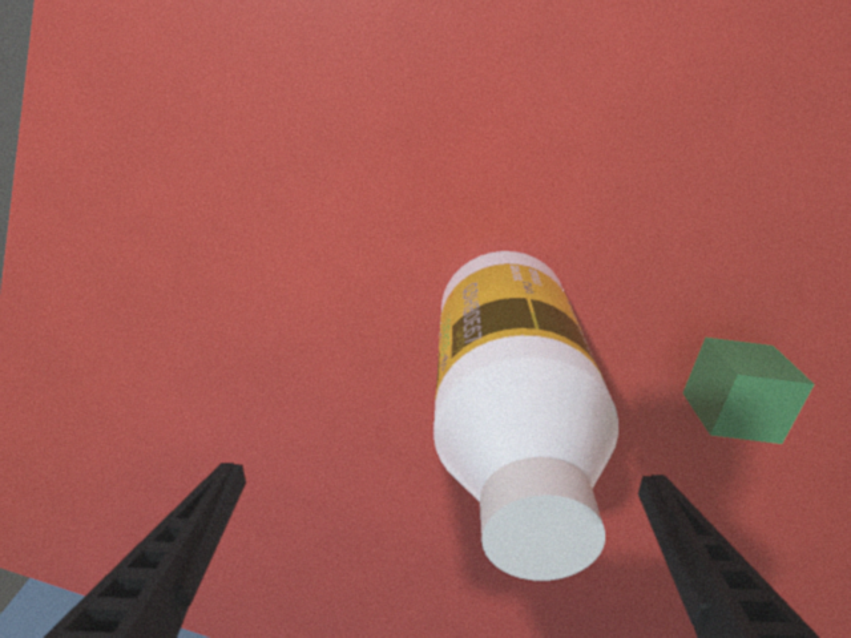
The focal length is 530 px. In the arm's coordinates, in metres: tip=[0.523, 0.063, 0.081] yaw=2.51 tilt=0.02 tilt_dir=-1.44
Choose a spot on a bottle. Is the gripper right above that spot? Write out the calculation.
Bottle: pixel (523, 415)
Going straight down, the gripper lands at: (448, 260)
Error right in the image ~ 0.022 m
Error up in the image ~ -0.005 m
Image right, in the arm's axes = (cos(yaw), sin(yaw)) = (cos(2.51), sin(2.51)) = (-0.807, 0.590)
Image up, in the arm's axes = (-sin(yaw), cos(yaw)) = (-0.590, -0.807)
Move = error right * image right + error up * image up = 0.022 * (-0.807, 0.590) + (-0.005) * (-0.590, -0.807) = (-0.015, 0.017) m
New position = tip + move = (0.523, 0.063) + (-0.015, 0.017) = (0.508, 0.080) m
Length of the move = sqrt((-0.015)**2 + 0.017**2) = 0.023 m
Lined up (within 0.02 m)? 0.023 >= 0.02, so no
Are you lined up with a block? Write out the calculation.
Block: pixel (746, 390)
Going straight down, the gripper lands at: (448, 260)
Error right in the image ~ 0.127 m
Error up in the image ~ -0.043 m
Image right, in the arm's axes = (cos(yaw), sin(yaw)) = (cos(2.51), sin(2.51)) = (-0.807, 0.590)
Image up, in the arm's axes = (-sin(yaw), cos(yaw)) = (-0.590, -0.807)
Move = error right * image right + error up * image up = 0.127 * (-0.807, 0.590) + (-0.043) * (-0.590, -0.807) = (-0.077, 0.110) m
New position = tip + move = (0.523, 0.063) + (-0.077, 0.110) = (0.446, 0.173) m
Length of the move = sqrt((-0.077)**2 + 0.110**2) = 0.134 m
Lined up (within 0.02 m)? 0.134 >= 0.02, so no
